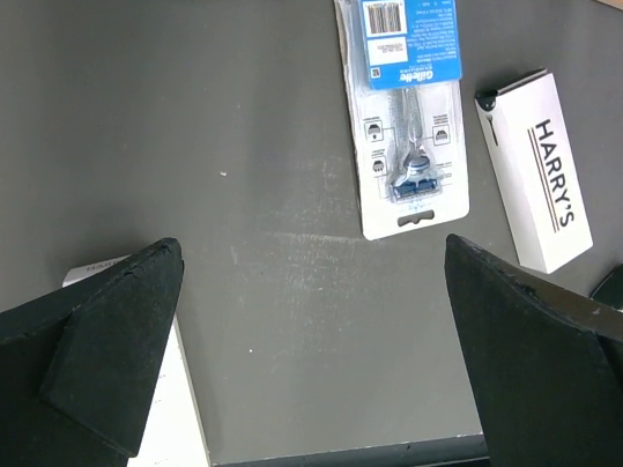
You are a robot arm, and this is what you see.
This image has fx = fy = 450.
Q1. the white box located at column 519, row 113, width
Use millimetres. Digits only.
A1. 63

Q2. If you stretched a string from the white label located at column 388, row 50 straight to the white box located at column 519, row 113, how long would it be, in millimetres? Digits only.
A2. 123

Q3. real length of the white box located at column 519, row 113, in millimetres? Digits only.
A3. 168

